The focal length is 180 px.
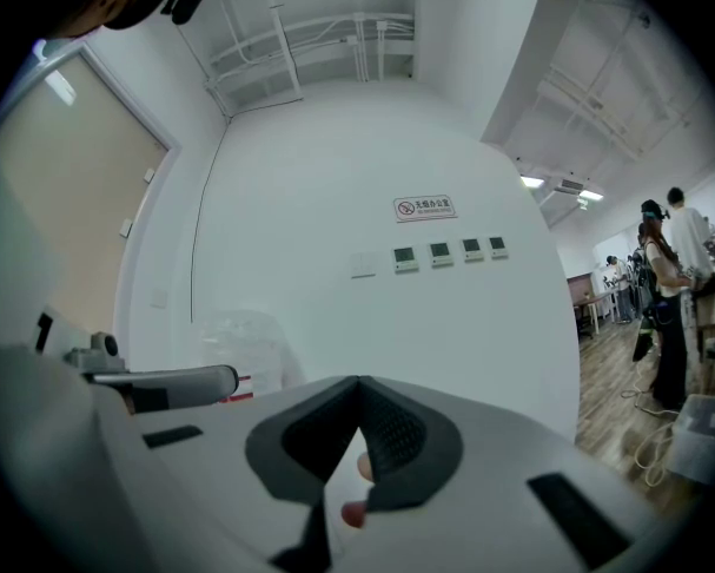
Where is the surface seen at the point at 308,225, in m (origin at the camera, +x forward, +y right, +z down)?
(0.676, -0.197, -0.243)

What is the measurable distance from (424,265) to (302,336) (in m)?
0.492

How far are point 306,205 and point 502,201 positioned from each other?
89.1cm

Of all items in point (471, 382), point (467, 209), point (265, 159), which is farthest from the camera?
point (265, 159)

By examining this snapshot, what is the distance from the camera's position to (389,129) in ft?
2.618

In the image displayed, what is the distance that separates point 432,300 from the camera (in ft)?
1.886

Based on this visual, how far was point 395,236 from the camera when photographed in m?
0.637

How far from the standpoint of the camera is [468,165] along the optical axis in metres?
0.704

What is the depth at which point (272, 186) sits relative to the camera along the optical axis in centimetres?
74.7

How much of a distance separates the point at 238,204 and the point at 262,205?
0.157m

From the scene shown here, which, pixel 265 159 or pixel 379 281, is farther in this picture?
pixel 265 159

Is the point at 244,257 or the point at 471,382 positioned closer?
the point at 471,382

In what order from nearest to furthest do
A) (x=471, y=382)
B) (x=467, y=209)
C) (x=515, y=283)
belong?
(x=471, y=382) < (x=515, y=283) < (x=467, y=209)

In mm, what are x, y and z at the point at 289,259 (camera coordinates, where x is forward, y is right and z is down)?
(647, -260, -102)

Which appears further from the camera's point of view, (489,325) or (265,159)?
(265,159)

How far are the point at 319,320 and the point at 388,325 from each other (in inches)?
9.03

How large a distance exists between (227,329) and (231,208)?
711mm

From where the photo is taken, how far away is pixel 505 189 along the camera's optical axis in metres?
0.661

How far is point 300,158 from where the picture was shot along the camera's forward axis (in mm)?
779

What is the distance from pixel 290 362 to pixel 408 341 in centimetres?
40.4

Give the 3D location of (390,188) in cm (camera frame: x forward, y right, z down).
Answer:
(69.1, 14.0, -41.7)

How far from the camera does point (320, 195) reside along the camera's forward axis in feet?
2.319

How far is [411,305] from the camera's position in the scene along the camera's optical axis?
22.70 inches
